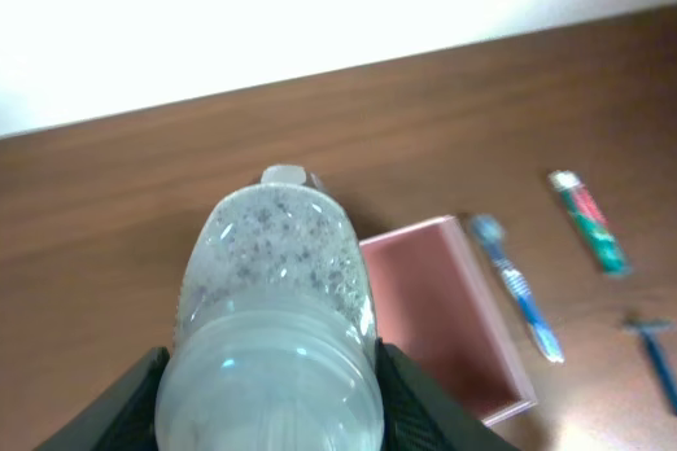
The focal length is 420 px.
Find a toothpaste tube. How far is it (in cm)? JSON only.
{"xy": [592, 223], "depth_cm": 54.0}
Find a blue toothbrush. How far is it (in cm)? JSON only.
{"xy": [488, 231], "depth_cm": 51.7}
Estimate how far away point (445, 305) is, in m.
0.50
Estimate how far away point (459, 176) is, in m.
0.56
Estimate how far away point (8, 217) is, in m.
0.48
